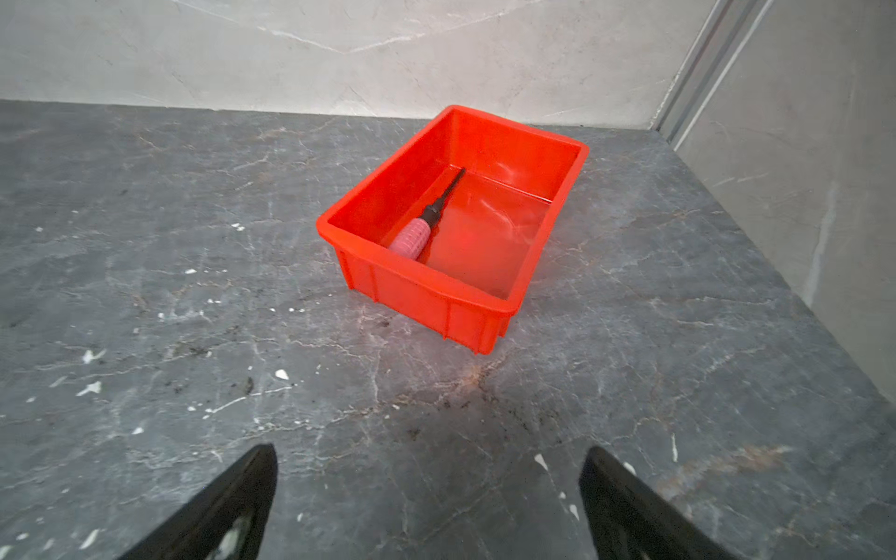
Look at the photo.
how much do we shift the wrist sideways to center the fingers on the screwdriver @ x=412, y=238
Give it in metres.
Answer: left 0.013m
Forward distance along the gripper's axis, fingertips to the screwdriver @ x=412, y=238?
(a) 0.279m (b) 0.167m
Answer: b
